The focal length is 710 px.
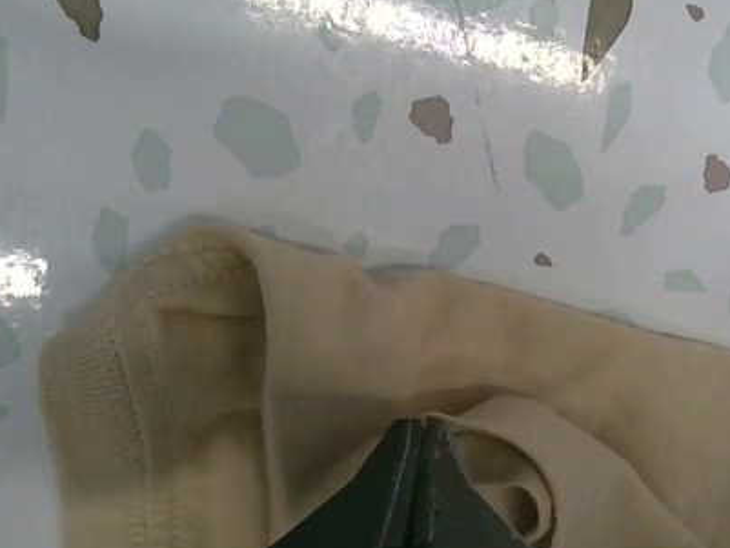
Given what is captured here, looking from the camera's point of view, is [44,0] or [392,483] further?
[44,0]

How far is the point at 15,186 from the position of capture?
137 mm

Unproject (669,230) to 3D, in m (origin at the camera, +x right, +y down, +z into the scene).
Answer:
(0.078, -0.011, 0.175)

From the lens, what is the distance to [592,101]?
15.9 centimetres

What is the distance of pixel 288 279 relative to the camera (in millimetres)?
146

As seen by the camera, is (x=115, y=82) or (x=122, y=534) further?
(x=122, y=534)

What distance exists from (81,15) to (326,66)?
43 mm

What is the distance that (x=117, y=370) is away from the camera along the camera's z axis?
14.8 centimetres

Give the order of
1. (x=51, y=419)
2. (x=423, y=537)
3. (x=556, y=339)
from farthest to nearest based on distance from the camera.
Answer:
(x=556, y=339)
(x=51, y=419)
(x=423, y=537)

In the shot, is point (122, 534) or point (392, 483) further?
point (122, 534)

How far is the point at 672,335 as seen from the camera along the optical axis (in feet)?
0.610

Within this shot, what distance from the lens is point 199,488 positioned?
0.531 feet

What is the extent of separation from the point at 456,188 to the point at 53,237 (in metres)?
0.080

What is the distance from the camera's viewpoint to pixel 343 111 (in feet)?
0.481

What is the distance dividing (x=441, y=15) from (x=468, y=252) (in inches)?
2.00

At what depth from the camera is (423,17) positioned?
0.145m

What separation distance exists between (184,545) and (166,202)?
7.8cm

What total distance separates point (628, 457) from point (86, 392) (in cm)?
13.8

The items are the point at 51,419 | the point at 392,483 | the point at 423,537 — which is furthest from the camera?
the point at 51,419

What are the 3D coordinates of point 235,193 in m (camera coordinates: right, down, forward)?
(-0.025, -0.016, 0.147)

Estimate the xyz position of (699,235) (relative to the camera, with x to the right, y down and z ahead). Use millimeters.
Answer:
(88, -10, 178)

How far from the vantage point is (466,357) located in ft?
0.547
